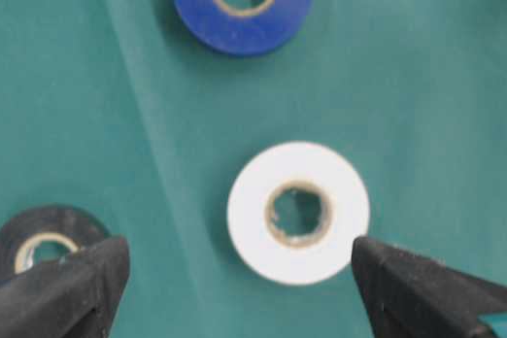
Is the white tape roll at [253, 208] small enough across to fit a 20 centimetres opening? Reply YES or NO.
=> YES
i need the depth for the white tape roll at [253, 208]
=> 33.8 centimetres
